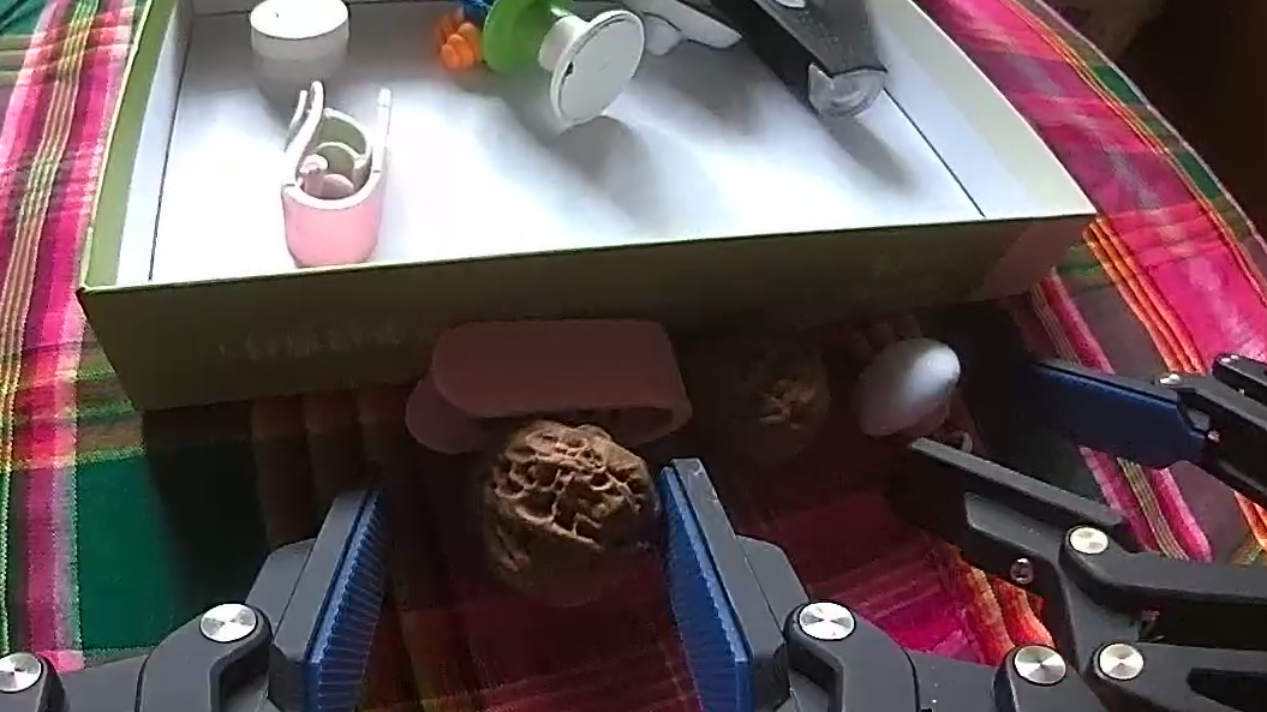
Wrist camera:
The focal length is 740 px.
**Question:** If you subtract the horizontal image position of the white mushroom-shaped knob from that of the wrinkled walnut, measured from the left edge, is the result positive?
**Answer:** No.

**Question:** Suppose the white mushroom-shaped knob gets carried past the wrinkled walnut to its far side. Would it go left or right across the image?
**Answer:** Left.

